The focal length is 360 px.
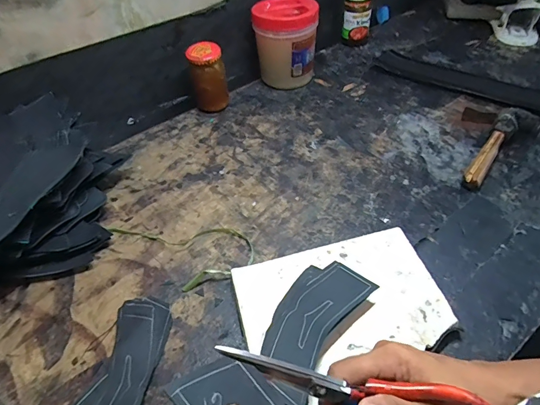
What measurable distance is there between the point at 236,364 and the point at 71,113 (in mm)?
489

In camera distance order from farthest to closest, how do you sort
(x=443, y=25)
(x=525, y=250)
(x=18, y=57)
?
(x=443, y=25) → (x=18, y=57) → (x=525, y=250)

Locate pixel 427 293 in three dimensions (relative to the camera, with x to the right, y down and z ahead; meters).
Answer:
(0.176, 0.101, 0.405)

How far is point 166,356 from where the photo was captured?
402 millimetres

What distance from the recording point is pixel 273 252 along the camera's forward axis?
482mm

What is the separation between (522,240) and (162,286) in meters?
0.463

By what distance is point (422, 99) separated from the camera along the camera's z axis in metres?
0.680

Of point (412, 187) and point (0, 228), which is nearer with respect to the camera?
point (0, 228)

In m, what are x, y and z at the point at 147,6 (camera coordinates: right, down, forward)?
(-0.199, -0.319, 0.592)

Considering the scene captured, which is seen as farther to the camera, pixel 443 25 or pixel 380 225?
pixel 443 25

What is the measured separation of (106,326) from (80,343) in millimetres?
31

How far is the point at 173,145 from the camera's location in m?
0.637

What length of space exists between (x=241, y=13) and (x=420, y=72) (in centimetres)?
37.1

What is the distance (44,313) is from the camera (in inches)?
17.55

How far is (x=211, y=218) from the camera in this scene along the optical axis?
0.527m

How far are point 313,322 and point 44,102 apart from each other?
0.507 m

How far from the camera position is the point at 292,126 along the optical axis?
25.56 inches

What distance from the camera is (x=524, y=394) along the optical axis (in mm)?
255

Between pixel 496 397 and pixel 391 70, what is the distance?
24.97 inches

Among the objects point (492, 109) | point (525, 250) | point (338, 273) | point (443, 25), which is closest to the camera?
point (338, 273)

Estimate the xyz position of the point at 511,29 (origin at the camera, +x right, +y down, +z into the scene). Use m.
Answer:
(0.540, -0.386, 0.794)

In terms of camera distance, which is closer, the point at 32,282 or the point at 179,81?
the point at 32,282

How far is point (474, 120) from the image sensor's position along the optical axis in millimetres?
621
